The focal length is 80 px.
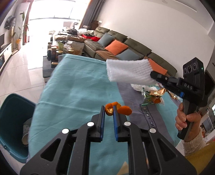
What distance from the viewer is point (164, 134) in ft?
0.647

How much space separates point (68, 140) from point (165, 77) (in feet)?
0.717

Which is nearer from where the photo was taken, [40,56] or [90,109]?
[90,109]

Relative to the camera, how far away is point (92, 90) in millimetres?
227

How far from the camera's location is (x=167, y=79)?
16.5 cm

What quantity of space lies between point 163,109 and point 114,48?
1805 millimetres

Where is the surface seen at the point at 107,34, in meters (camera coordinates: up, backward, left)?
(1.522, -2.042, 0.016)

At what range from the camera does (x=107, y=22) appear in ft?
8.026

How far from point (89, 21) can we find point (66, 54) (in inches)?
142.99

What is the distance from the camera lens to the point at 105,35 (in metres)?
2.030

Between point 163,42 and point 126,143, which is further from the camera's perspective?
point 163,42

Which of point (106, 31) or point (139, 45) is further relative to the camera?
point (106, 31)

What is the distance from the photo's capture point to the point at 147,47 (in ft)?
5.535

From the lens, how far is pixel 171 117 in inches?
11.04

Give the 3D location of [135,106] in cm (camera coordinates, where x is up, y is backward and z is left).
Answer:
(-6.0, -24.7, -8.3)

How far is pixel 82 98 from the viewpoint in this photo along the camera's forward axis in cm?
19.3

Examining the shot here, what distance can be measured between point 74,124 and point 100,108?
7.5cm
